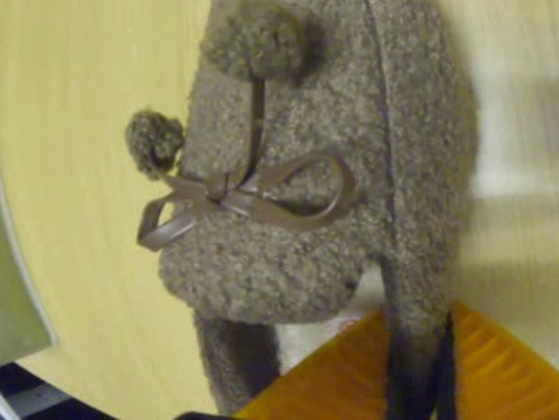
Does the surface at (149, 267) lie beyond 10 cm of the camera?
Yes
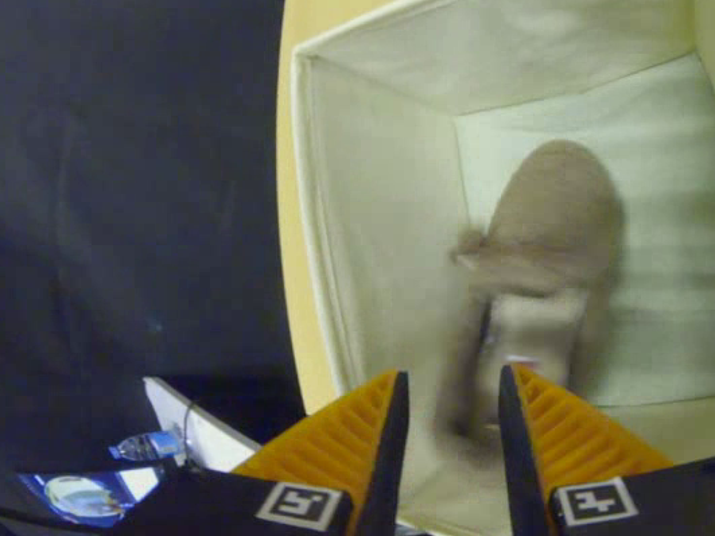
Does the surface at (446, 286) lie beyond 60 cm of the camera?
No
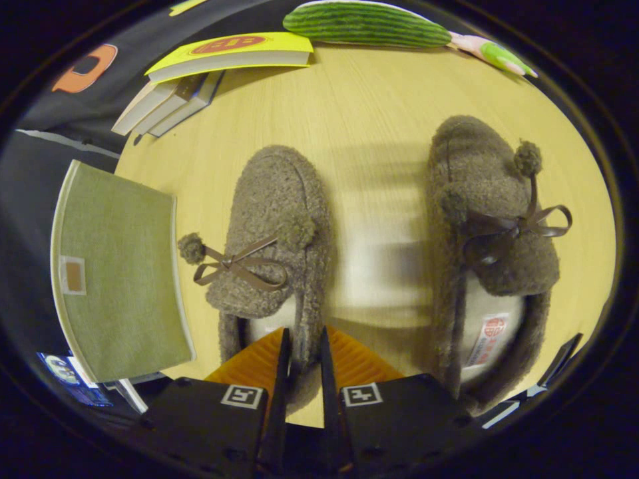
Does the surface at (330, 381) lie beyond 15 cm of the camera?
No
